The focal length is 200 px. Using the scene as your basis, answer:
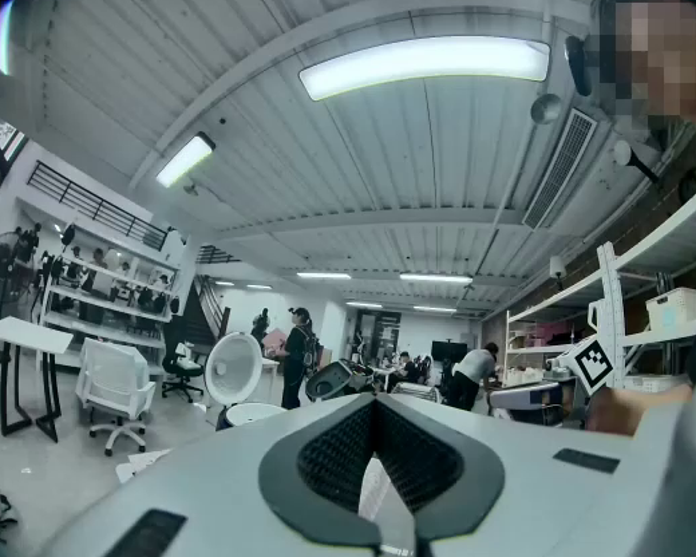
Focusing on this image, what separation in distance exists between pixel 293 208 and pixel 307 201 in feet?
0.995

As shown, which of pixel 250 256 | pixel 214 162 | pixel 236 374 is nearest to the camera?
pixel 236 374

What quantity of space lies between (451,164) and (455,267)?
2.407 m

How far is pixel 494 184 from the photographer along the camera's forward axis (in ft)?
5.286

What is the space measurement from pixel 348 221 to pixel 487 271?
112.51 inches

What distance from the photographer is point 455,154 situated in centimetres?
147.4

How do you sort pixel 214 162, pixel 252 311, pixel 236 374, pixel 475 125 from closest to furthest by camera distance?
pixel 236 374, pixel 475 125, pixel 214 162, pixel 252 311

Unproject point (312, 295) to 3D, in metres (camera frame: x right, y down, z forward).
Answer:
(-0.914, 0.426, 5.189)

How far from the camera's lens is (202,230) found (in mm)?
3607

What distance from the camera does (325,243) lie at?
3.666m

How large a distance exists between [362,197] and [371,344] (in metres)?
3.681

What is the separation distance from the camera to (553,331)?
1346 mm

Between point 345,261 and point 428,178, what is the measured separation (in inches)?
107.03

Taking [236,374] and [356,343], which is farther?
[356,343]

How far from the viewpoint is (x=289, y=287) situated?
5304 millimetres

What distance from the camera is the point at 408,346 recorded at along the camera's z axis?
469.1 cm

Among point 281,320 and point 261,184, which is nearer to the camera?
point 261,184

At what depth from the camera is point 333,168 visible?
1.985 m

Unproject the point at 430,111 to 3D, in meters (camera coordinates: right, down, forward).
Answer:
(0.565, -1.236, 1.192)

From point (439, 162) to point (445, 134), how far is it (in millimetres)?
302

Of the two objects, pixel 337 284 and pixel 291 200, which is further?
pixel 337 284

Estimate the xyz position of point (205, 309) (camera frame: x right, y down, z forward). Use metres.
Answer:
(-4.410, 0.897, 5.621)

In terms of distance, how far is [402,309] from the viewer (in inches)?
198.19
